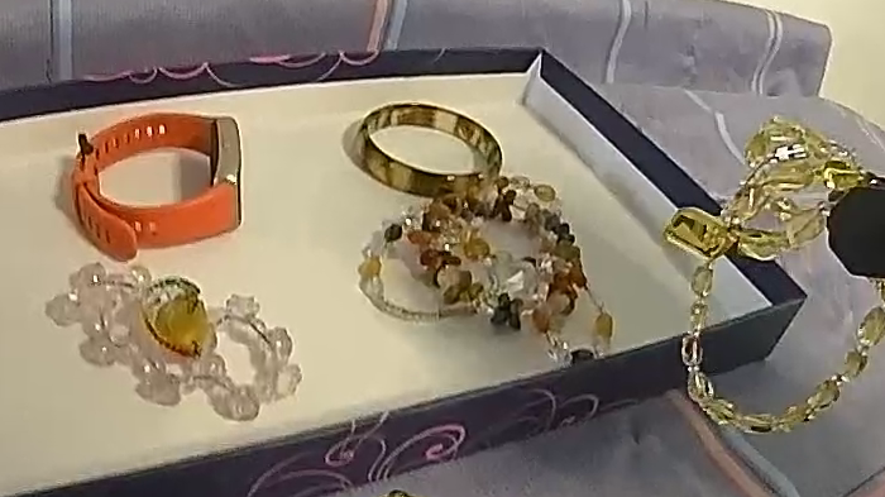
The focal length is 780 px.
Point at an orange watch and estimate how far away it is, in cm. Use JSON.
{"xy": [116, 227], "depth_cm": 24.2}
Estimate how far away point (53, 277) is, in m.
0.239
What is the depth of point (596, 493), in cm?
21.5
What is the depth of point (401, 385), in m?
0.232
